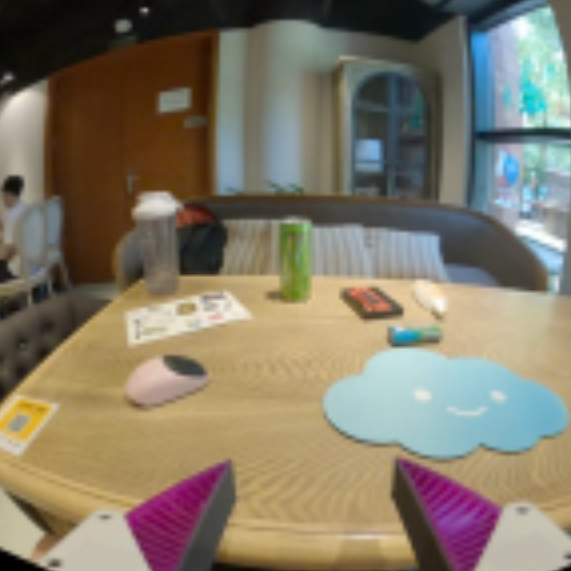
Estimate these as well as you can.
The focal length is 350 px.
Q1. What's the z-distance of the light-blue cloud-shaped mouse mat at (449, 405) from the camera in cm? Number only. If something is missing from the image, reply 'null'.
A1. 35.0

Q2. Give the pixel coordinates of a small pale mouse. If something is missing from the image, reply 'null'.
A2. (165, 381)

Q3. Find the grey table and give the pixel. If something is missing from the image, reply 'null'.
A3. null

